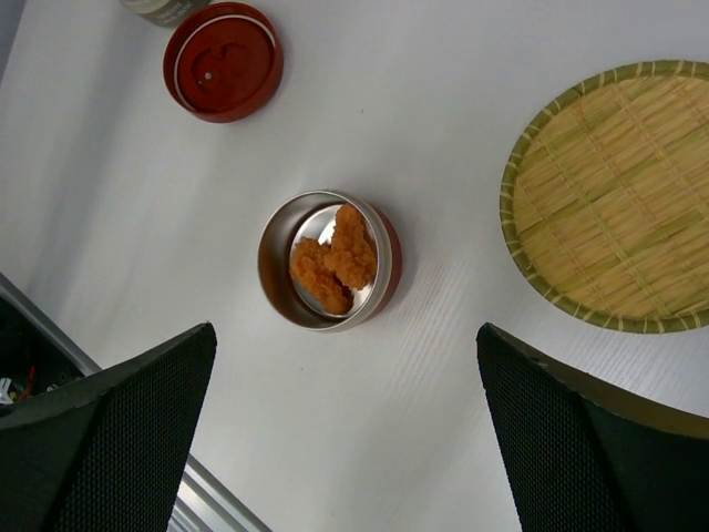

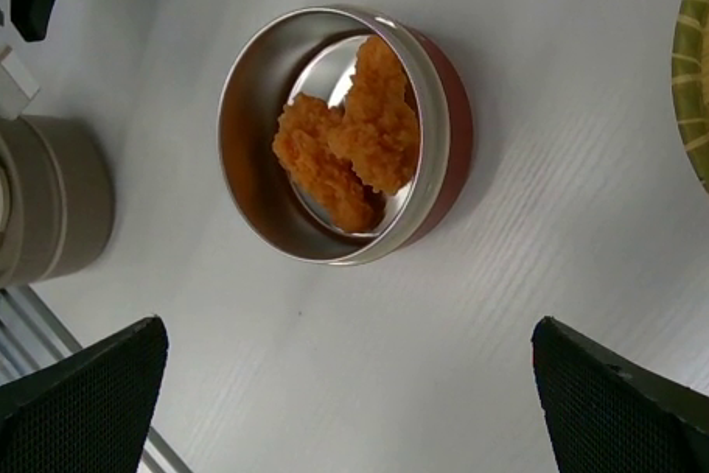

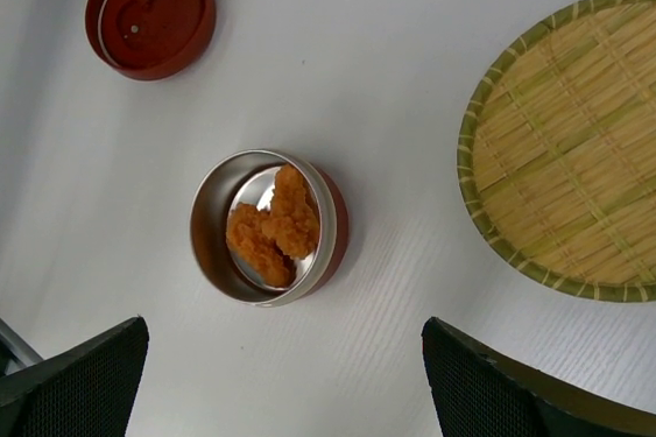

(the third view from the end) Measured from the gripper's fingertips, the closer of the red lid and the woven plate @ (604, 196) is the woven plate.
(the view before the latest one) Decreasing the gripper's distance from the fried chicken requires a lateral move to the left.
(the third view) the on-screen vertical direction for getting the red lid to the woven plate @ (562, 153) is down
